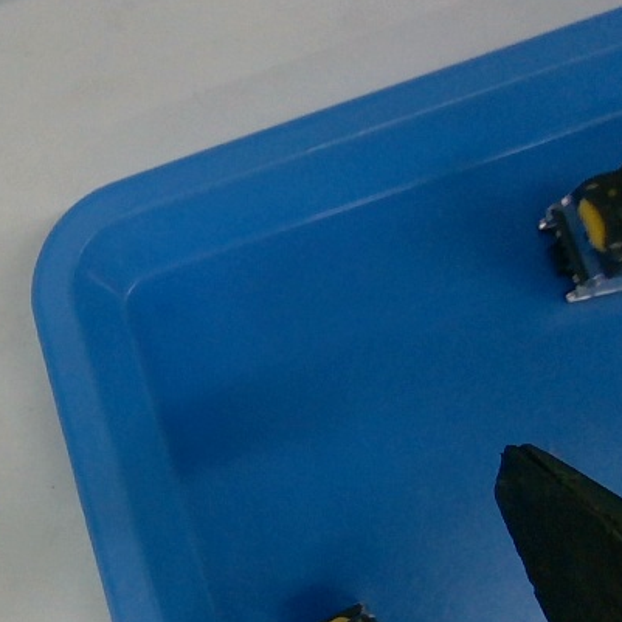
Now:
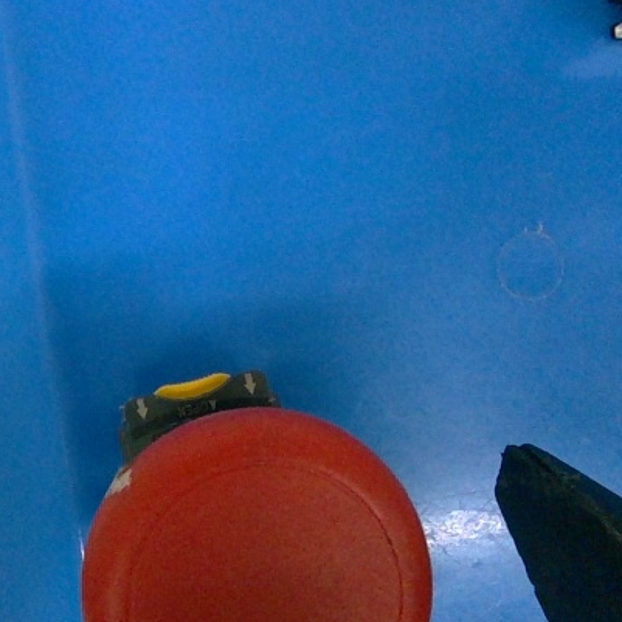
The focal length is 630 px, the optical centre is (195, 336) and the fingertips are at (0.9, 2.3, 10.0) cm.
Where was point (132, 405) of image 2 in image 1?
out of view
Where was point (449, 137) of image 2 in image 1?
[466, 393]
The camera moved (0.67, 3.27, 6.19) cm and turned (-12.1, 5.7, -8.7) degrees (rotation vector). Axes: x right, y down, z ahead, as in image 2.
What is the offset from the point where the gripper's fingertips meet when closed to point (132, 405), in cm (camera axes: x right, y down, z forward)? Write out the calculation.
Same point in image 1: out of view, so can't triangulate
Estimated depth: about 12.3 cm
Right of the camera = (x - centre x) * depth / focal length = (132 - 195) * 12.3 / 630 = -1.2 cm
Down from the camera = (y - centre y) * depth / focal length = (405 - 336) * 12.3 / 630 = 1.3 cm
From the fingertips = (right, down, depth) - fingertips = (-1.2, 1.3, 12.3) - (0.9, 2.3, 10.0) = (-2.1, -1.0, 2.3) cm
Between the fingers? no
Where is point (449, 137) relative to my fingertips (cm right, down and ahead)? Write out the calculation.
Same point in image 1: (466, 393)
Lens distortion: small
Without the rotation = (466, 393) rotated by (12.1, -5.7, 8.7) degrees = (393, 294)
Shift in y = 294 - 137 = 157 px
Pixels from centre = 294 - 336 = -42 px
Depth = (focal length * move down - pixels from centre * move ahead) / shift = (630 * 3.27 - (-42) * 6.19) / 157 = (2060.1 - (-259.98)) / 157 = 2320.08 / 157 = 14.8 cm
Right of the camera = (x - centre x) * depth / focal length = (449 - 195) * 14.8 / 630 = 6.0 cm
Down from the camera = (y - centre y) * depth / focal length = (137 - 336) * 14.8 / 630 = -4.7 cm
From the fingertips = (right, down, depth) - fingertips = (6.0, -4.7, 14.8) - (0.9, 2.3, 10.0) = (5.1, -7.0, 4.8) cm
Between the fingers? no
